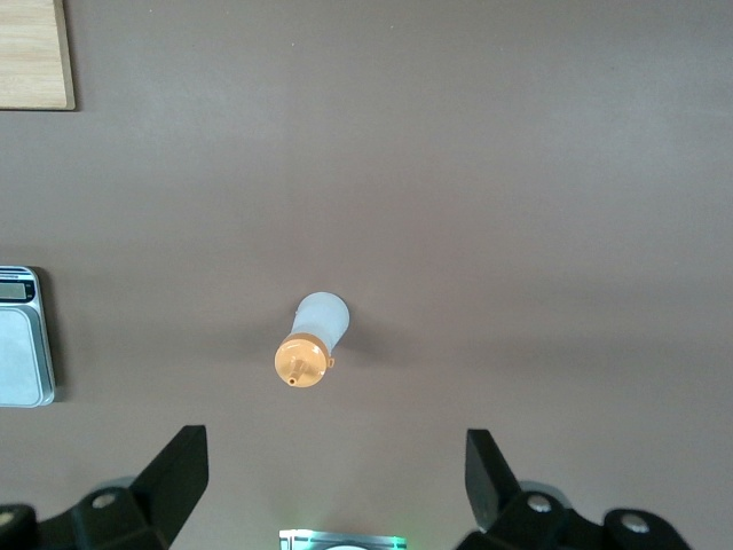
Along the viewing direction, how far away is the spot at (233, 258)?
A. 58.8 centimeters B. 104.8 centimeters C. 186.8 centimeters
A. 58.8 centimeters
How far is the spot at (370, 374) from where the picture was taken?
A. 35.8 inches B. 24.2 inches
B. 24.2 inches
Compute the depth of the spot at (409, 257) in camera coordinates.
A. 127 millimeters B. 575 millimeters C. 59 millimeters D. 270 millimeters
B. 575 millimeters
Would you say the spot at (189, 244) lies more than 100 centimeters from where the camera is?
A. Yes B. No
B. No
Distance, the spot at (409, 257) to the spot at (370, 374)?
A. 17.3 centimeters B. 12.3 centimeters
A. 17.3 centimeters
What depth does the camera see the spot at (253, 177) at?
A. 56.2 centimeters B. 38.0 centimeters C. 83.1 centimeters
A. 56.2 centimeters
